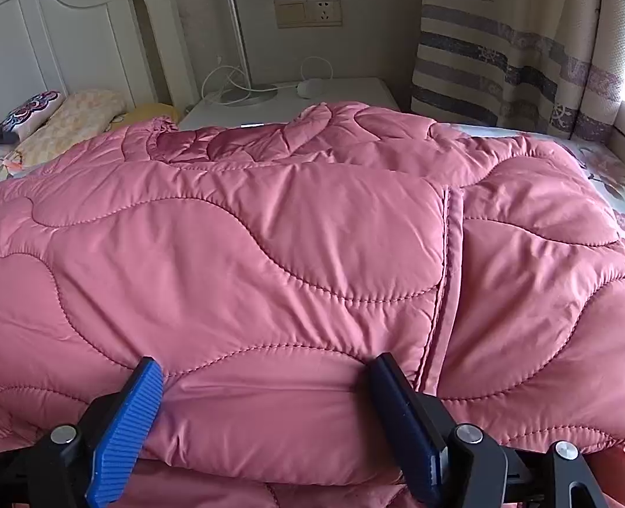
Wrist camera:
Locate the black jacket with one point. Black jacket not found
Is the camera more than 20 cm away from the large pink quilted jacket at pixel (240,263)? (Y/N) N
